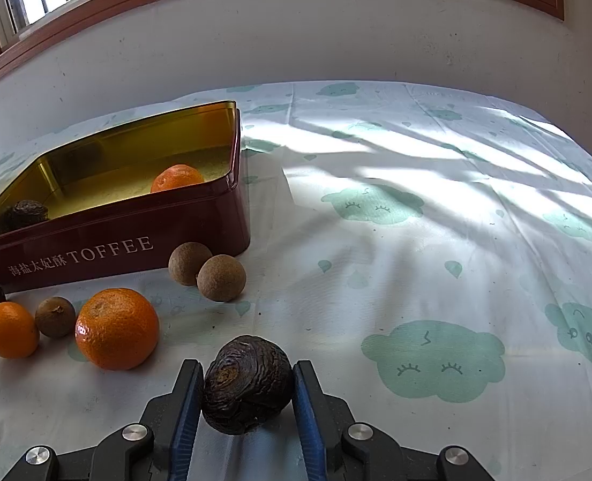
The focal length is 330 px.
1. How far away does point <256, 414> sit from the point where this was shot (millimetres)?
99
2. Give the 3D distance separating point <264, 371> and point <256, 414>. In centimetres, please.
1.5
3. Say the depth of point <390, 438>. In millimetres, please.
70
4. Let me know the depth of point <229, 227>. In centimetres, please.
18.3
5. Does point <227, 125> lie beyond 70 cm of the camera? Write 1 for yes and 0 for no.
0
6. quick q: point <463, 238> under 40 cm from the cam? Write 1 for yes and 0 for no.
1
